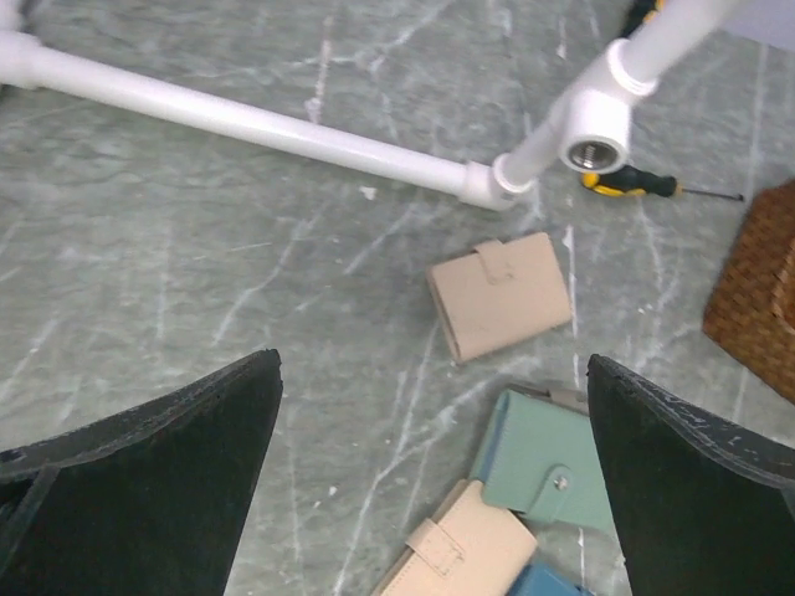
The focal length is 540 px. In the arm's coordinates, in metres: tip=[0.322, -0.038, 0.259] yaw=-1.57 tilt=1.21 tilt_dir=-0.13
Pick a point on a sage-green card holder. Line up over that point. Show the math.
Sage-green card holder: at (537, 466)
Where the gripper would land: (326, 423)
Gap right in the picture ≈ 0.142 m
Gap up in the picture ≈ -0.026 m
Picture right, in the arm's axes = (cos(yaw), sin(yaw)) = (cos(-1.57), sin(-1.57)) = (0.001, -1.000)
Picture up, in the arm's axes = (-sin(yaw), cos(yaw)) = (1.000, 0.001)
Move = gap right · picture right + gap up · picture up = 0.142 · (0.001, -1.000) + (-0.026) · (1.000, 0.001) = (-0.026, -0.142) m
New position = tip + move = (0.322, -0.038) + (-0.026, -0.142) = (0.296, -0.180) m
Distance to move = √((-0.026)² + (-0.142)²) = 0.144 m
Lined up before moving (within 0.02 m)? 0.144 ≥ 0.02, so no
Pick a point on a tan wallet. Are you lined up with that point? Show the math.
Tan wallet: at (499, 291)
Where the gripper would land: (326, 423)
Gap right in the picture ≈ 0.119 m
Gap up in the picture ≈ 0.102 m
Picture right, in the arm's axes = (cos(yaw), sin(yaw)) = (cos(-1.57), sin(-1.57)) = (0.001, -1.000)
Picture up, in the arm's axes = (-sin(yaw), cos(yaw)) = (1.000, 0.001)
Move = gap right · picture right + gap up · picture up = 0.119 · (0.001, -1.000) + 0.102 · (1.000, 0.001) = (0.102, -0.119) m
New position = tip + move = (0.322, -0.038) + (0.102, -0.119) = (0.424, -0.157) m
Distance to move = √(0.102² + (-0.119)²) = 0.157 m
Lined up (within 0.02 m)? 0.157 ≥ 0.02, so no
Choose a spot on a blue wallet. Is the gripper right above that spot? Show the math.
Blue wallet: at (537, 571)
Where the gripper would land: (326, 423)
Gap right in the picture ≈ 0.151 m
Gap up in the picture ≈ -0.097 m
Picture right, in the arm's axes = (cos(yaw), sin(yaw)) = (cos(-1.57), sin(-1.57)) = (0.001, -1.000)
Picture up, in the arm's axes = (-sin(yaw), cos(yaw)) = (1.000, 0.001)
Move = gap right · picture right + gap up · picture up = 0.151 · (0.001, -1.000) + (-0.097) · (1.000, 0.001) = (-0.097, -0.151) m
New position = tip + move = (0.322, -0.038) + (-0.097, -0.151) = (0.225, -0.189) m
Distance to move = √((-0.097)² + (-0.151)²) = 0.179 m
Lined up (within 0.02 m)? 0.179 ≥ 0.02, so no
